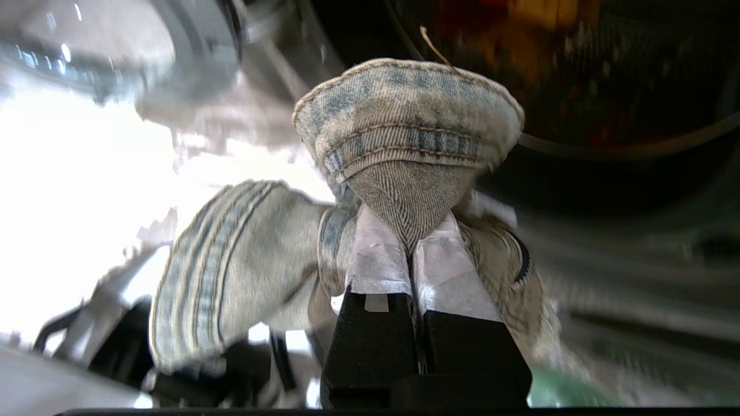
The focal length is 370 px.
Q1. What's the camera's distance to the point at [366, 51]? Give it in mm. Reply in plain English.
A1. From the viewpoint of this photo, the point at [366, 51] is 482 mm away.

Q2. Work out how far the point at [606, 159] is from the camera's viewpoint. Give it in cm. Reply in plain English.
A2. Seen from the camera, the point at [606, 159] lies at a depth of 39.2 cm.

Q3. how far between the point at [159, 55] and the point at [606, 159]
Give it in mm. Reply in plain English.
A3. The point at [606, 159] lies at a distance from the point at [159, 55] of about 519 mm.

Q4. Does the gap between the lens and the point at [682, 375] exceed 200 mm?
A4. yes

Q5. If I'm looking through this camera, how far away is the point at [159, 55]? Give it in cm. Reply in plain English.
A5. The point at [159, 55] is at a depth of 44.2 cm.

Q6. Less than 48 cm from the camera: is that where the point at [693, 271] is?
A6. yes

